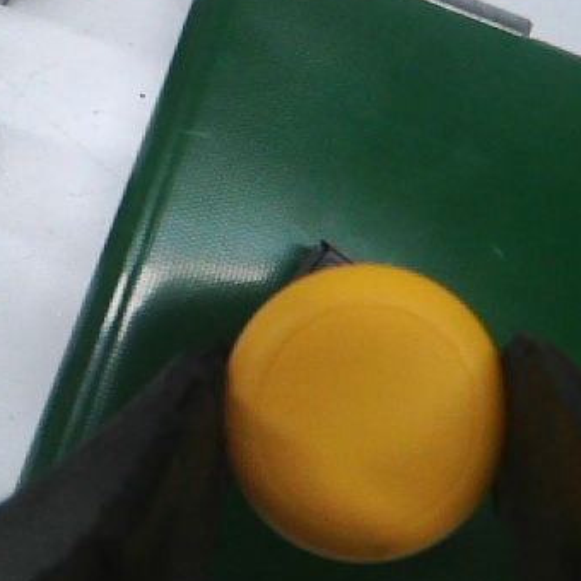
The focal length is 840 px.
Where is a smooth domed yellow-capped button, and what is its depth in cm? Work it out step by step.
Location: (366, 393)
Edges: (364, 265), (364, 561)
Apparent size = 561 - 265 = 296 px
Real size ≈ 4.1 cm
Depth = focal length · real size / apparent size = 840 · 4.1 / 296 = 11.6 cm
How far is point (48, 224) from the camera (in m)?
0.243
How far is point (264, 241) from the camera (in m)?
0.187
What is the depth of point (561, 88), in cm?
20.8
